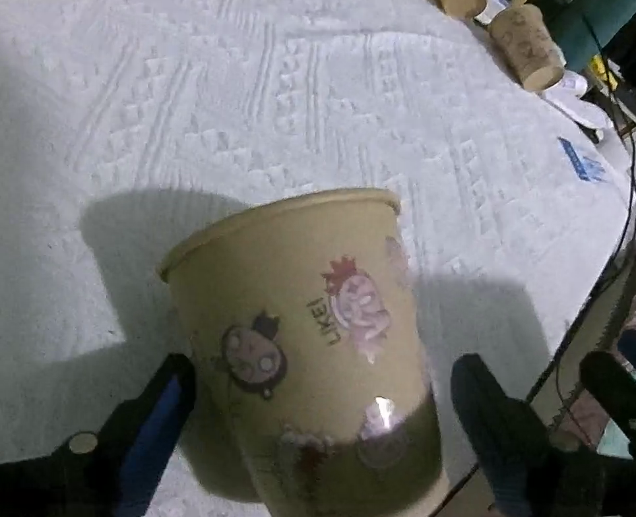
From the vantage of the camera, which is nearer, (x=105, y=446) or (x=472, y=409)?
(x=105, y=446)

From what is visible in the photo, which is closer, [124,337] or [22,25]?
[124,337]

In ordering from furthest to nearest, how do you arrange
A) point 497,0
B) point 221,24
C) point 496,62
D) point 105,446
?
point 497,0 > point 496,62 > point 221,24 > point 105,446

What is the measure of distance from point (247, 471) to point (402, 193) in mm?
156

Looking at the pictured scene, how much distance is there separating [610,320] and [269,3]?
155.4 cm

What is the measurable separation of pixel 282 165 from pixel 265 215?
10.2 cm

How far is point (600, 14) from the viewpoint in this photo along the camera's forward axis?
2.316ft

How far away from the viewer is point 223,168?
0.550 feet

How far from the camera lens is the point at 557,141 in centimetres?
36.6

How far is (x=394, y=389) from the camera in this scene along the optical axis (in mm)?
90

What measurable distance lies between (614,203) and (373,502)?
473 mm

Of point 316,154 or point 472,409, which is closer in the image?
point 472,409

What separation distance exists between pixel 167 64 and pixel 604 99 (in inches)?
55.98

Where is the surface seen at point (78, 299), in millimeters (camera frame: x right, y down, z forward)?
(-80, 14, 119)

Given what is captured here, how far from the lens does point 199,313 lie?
0.094 meters

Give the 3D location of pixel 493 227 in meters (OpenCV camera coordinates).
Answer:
(0.111, -0.019, 0.240)

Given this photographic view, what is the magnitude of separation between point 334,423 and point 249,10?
0.821 ft

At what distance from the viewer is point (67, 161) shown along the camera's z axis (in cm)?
13.5

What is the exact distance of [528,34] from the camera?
0.347 meters

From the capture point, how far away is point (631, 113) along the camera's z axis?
1039 mm

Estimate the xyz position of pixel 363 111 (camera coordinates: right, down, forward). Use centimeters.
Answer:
(2.7, -8.8, 23.0)

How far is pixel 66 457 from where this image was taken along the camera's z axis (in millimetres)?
66

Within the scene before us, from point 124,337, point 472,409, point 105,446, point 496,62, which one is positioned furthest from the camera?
point 496,62
